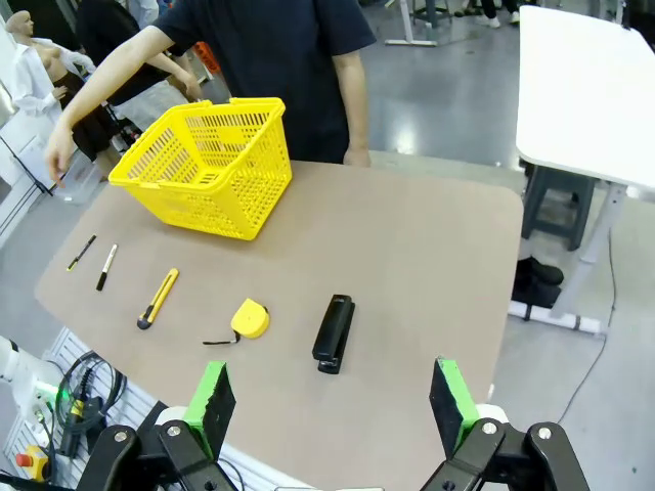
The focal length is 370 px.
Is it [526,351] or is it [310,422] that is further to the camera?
[526,351]

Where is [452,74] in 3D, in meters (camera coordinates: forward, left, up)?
(2.576, -0.977, 1.431)

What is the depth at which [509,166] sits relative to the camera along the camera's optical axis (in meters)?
1.919

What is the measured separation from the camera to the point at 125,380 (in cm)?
78.9

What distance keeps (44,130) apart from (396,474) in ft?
14.412

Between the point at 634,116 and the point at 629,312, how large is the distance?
960 mm

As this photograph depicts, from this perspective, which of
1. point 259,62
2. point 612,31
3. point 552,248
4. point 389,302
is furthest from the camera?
point 552,248

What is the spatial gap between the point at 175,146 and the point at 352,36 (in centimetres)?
48.9

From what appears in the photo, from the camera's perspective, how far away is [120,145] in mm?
2812

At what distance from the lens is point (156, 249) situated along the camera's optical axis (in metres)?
0.802

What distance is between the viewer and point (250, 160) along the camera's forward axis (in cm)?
63.1

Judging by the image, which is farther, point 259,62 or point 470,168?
point 470,168

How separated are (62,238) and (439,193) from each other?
3.158 metres

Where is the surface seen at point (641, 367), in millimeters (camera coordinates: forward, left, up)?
(1091, -1289, -459)

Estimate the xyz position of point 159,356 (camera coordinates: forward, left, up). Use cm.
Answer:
(62.8, 31.4, -18.6)

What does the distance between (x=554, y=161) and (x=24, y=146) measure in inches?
174.57

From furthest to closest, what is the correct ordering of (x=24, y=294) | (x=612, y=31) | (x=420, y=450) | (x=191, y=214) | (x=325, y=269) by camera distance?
(x=24, y=294) → (x=612, y=31) → (x=191, y=214) → (x=325, y=269) → (x=420, y=450)

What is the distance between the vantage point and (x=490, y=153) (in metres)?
1.999

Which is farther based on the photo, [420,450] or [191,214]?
[191,214]

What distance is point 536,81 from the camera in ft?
2.821

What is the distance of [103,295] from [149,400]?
0.881ft

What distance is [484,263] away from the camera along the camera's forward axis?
22.71 inches

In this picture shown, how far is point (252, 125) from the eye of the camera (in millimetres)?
744
